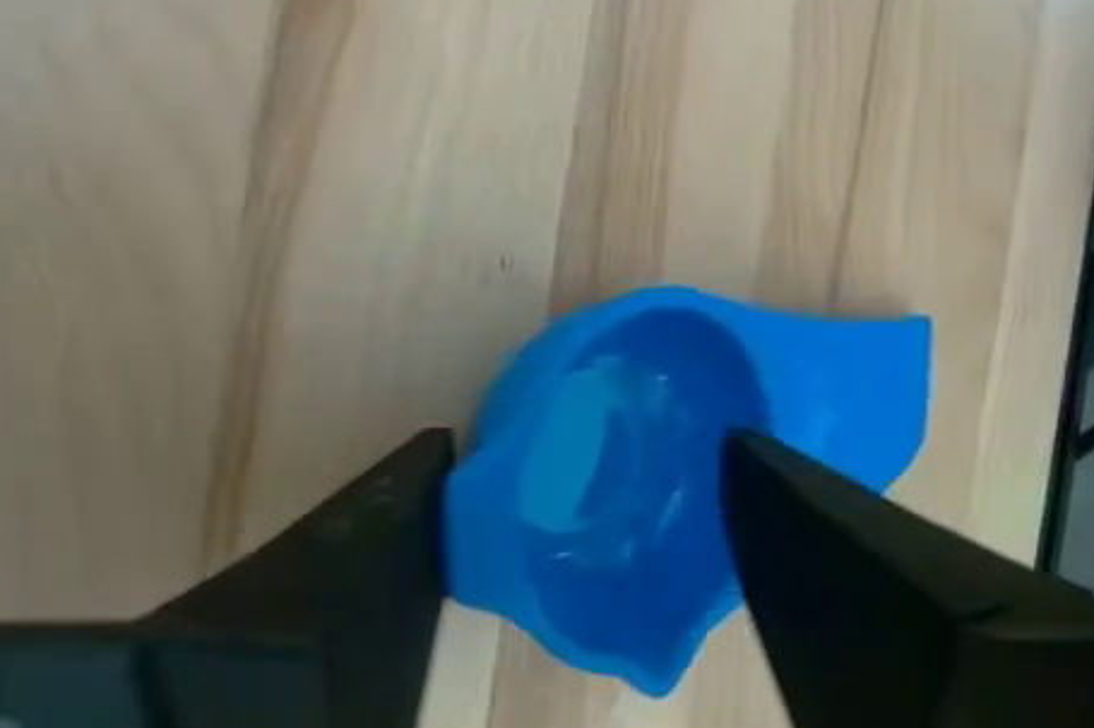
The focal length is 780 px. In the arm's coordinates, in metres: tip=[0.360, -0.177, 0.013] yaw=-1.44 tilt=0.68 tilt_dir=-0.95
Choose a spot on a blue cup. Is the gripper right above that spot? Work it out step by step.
Blue cup: pixel (623, 488)
Spot straight below the gripper: (574, 469)
Gap right in the image ≈ 0.009 m
Gap up in the image ≈ -0.004 m
Image right, in the arm's axes = (cos(yaw), sin(yaw)) = (cos(-1.44), sin(-1.44)) = (0.130, -0.991)
Image up, in the arm's axes = (-sin(yaw), cos(yaw)) = (0.991, 0.130)
Move = gap right × image right + gap up × image up = 0.009 × (0.130, -0.991) + (-0.004) × (0.991, 0.130) = (-0.003, -0.009) m
New position = tip + move = (0.360, -0.177) + (-0.003, -0.009) = (0.357, -0.186) m
Length of the move = √((-0.003)² + (-0.009)²) = 0.009 m
Lined up (within 0.02 m)? 0.009 < 0.02, so yes
